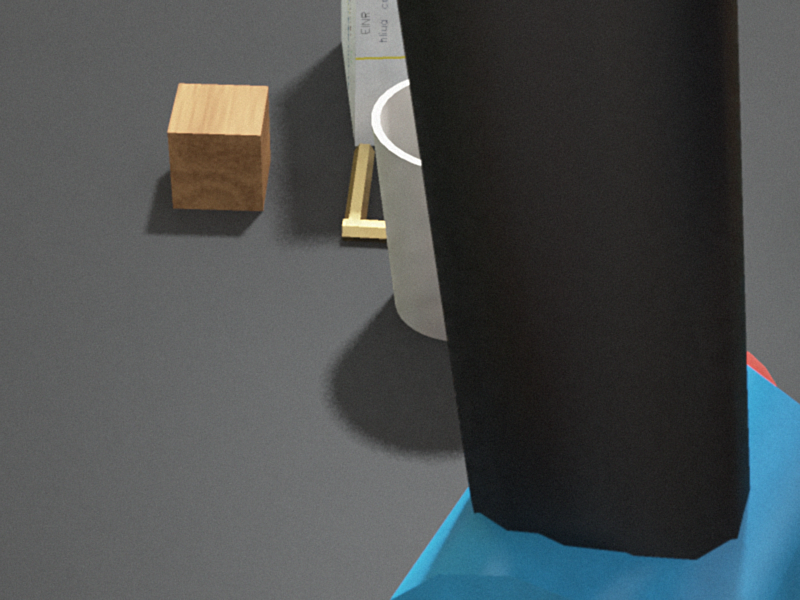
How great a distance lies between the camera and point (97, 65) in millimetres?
824

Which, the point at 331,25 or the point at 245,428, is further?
the point at 331,25

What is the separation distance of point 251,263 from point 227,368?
0.220 ft

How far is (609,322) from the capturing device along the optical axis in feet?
1.05

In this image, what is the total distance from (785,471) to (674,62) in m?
0.13

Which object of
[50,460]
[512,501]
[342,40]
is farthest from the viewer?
[342,40]

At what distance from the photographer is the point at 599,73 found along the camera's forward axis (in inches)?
11.41

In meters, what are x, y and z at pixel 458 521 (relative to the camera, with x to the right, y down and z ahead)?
(0.013, 0.050, 0.380)

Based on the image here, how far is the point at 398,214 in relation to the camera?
63.3 centimetres

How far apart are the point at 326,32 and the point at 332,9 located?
24 millimetres

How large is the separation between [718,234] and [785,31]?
22.63 inches

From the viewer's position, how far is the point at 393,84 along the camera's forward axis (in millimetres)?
753

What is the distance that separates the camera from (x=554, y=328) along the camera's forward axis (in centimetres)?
32.2

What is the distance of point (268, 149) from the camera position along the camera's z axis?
29.50 inches

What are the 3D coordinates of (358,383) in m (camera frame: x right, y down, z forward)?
(-0.016, 0.032, 0.645)

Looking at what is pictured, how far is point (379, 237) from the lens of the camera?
28.01 inches

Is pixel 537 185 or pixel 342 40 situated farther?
pixel 342 40
